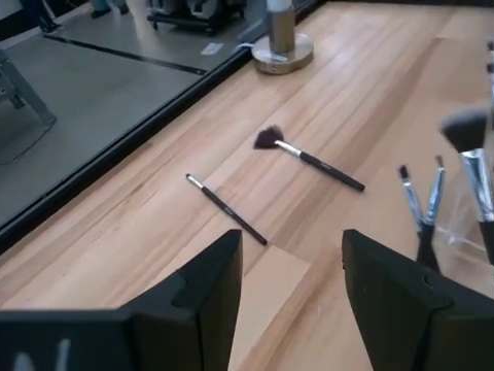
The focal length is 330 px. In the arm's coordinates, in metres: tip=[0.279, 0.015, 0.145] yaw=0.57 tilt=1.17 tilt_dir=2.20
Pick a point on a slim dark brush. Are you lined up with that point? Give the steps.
Slim dark brush: pixel (226, 207)
Spot straight below the gripper: below the image
Gap right in the image ≈ -0.070 m
Gap up in the image ≈ 0.169 m
Image right, in the arm's axes = (cos(yaw), sin(yaw)) = (cos(0.57), sin(0.57)) = (0.842, 0.540)
Image up, in the arm's axes = (-sin(yaw), cos(yaw)) = (-0.540, 0.842)
Move = gap right * image right + gap up * image up = -0.070 * (0.842, 0.540) + 0.169 * (-0.540, 0.842) = (-0.150, 0.104) m
Goal = tip + move = (0.279, 0.015) + (-0.150, 0.104) = (0.129, 0.119) m
Distance to move = sqrt((-0.150)^2 + 0.104^2) = 0.183 m
Lined up (within 0.02 m)? 0.183 >= 0.02, so no
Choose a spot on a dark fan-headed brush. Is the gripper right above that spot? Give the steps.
Dark fan-headed brush: pixel (307, 160)
Spot straight below the gripper: below the image
Gap right in the image ≈ 0.017 m
Gap up in the image ≈ 0.219 m
Image right, in the arm's axes = (cos(yaw), sin(yaw)) = (cos(0.57), sin(0.57)) = (0.842, 0.540)
Image up, in the arm's axes = (-sin(yaw), cos(yaw)) = (-0.540, 0.842)
Move = gap right * image right + gap up * image up = 0.017 * (0.842, 0.540) + 0.219 * (-0.540, 0.842) = (-0.104, 0.194) m
Goal = tip + move = (0.279, 0.015) + (-0.104, 0.194) = (0.175, 0.209) m
Distance to move = sqrt((-0.104)^2 + 0.194^2) = 0.220 m
Lined up (within 0.02 m)? 0.220 >= 0.02, so no
